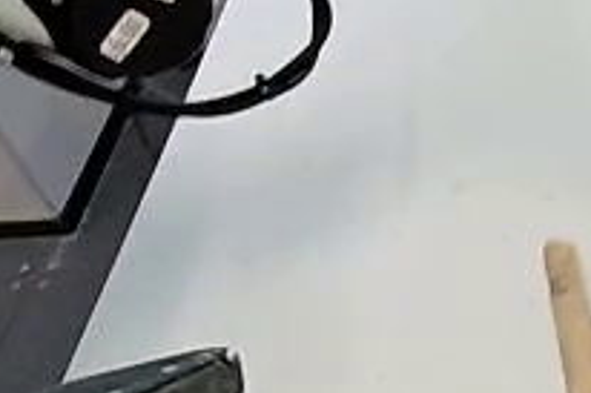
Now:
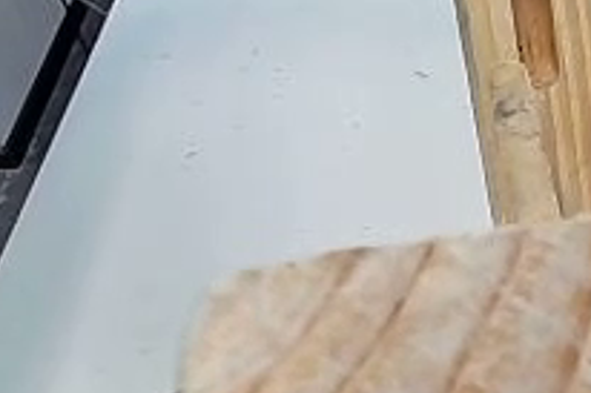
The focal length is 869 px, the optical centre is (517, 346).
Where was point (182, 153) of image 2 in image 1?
[247, 264]
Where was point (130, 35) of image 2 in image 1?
[200, 149]
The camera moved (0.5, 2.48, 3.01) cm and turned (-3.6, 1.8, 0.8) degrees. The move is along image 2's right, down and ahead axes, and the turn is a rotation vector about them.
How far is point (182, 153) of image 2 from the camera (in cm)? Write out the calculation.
Match in image 1: (247, 264)
Lens distortion: small
Without the rotation = (247, 264) rotated by (3.6, -1.8, -0.8) degrees = (213, 211)
Parallax in y = 211 − 153 = 58 px
Pixels from centre = 211 − 346 = -135 px
Depth = (focal length × move down − pixels from centre × move ahead) ÷ parallax = (869 × 2.48 − (-135) × 3.01) ÷ 58 = (2155.12 − (-406.35)) ÷ 58 = 2561.47 ÷ 58 = 44.2 cm
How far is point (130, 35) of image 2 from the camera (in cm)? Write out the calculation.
Match in image 1: (200, 149)
Lens distortion: small
Without the rotation = (200, 149) rotated by (3.6, -1.8, -0.8) degrees = (160, 93)
Parallax in y = 93 − 35 = 58 px
Pixels from centre = 93 − 346 = -253 px
Depth = (focal length × move down − pixels from centre × move ahead) ÷ parallax = (869 × 2.48 − (-253) × 3.01) ÷ 58 = (2155.12 − (-761.53)) ÷ 58 = 2916.65 ÷ 58 = 50.3 cm
